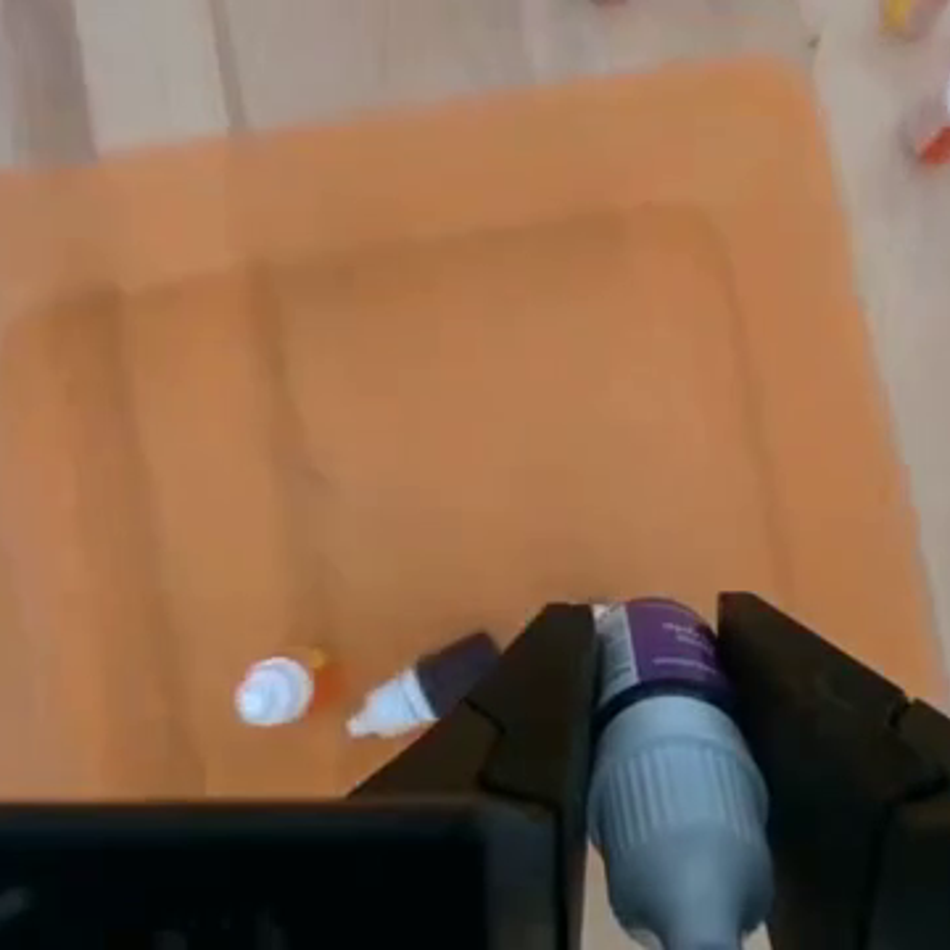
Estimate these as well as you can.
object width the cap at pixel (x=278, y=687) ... 2 centimeters
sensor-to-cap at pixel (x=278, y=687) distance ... 22 centimeters
